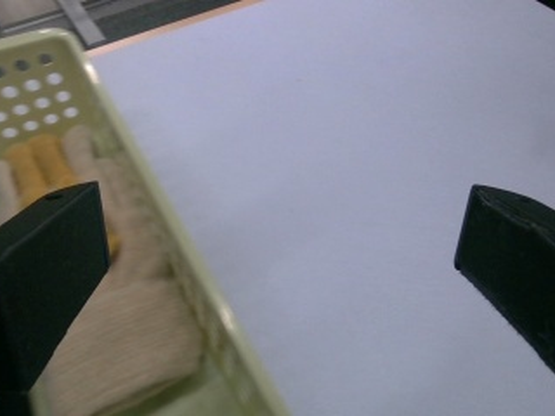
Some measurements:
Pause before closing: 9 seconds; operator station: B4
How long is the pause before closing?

9 seconds

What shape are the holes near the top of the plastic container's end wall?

The holes are round.

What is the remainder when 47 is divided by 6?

The remainder is 5, since 6 times 7 is 42.

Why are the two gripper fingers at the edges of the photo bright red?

They aren't bright red; the gripper fingers are dark, close to black.

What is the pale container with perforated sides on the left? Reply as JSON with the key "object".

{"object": "plastic basket"}

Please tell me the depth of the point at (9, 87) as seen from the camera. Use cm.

25.0cm

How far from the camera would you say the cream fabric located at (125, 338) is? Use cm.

18.1cm

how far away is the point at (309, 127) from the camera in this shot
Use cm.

33.0cm

